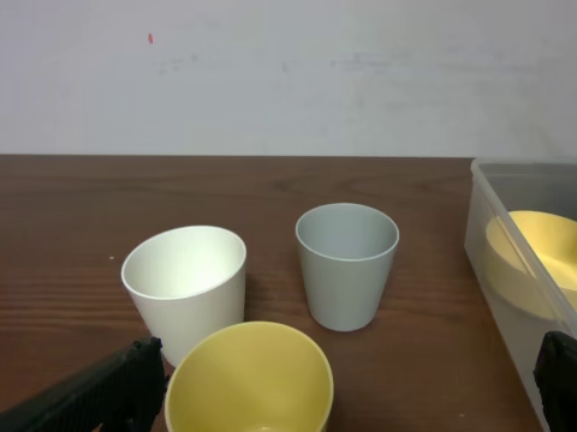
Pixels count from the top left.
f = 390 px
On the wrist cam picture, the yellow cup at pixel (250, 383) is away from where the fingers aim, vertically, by 0.115 m down.
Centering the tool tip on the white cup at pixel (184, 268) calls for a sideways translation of 0.119 m to the left.
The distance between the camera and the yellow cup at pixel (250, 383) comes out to 0.227 m.
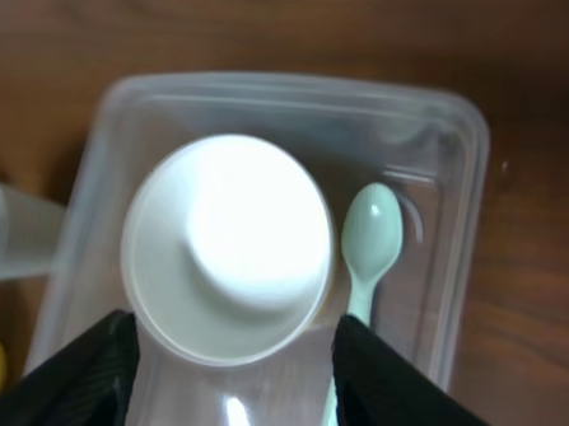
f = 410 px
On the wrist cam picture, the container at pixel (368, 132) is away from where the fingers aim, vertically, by 0.026 m up.
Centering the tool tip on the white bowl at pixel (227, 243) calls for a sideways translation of 0.003 m to the left.
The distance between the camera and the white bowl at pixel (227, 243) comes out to 0.258 m.
